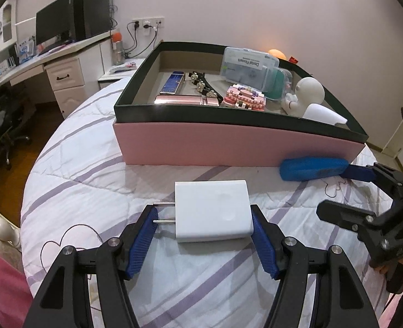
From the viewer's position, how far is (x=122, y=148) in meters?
0.13

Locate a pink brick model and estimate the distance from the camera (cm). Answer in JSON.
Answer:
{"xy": [245, 98], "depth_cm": 18.8}

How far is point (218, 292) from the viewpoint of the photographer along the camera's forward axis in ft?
0.28

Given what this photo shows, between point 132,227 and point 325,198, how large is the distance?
0.18 meters

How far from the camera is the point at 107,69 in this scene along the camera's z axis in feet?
3.09

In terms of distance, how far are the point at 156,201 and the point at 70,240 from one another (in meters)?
0.08

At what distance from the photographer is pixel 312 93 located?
175mm

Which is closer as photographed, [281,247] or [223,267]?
[281,247]

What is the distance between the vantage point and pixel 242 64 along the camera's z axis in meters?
0.22

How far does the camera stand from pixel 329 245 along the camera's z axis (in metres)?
0.11

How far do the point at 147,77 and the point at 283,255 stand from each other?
217mm

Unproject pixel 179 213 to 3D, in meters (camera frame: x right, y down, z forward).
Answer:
(-0.013, 0.030, 0.100)

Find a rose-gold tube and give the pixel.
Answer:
[185,101]

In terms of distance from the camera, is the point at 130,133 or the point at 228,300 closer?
the point at 228,300

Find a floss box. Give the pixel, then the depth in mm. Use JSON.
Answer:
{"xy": [248, 67], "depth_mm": 213}

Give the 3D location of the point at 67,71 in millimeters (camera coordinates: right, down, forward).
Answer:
(-770, -534, 639)

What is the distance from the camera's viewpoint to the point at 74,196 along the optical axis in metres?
0.11

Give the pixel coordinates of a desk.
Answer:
[38, 62]

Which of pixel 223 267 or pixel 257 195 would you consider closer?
pixel 223 267

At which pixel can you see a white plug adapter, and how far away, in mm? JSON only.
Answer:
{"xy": [213, 210], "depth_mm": 103}

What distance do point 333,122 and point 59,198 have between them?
287mm

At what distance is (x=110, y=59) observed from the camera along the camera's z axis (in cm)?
93.0
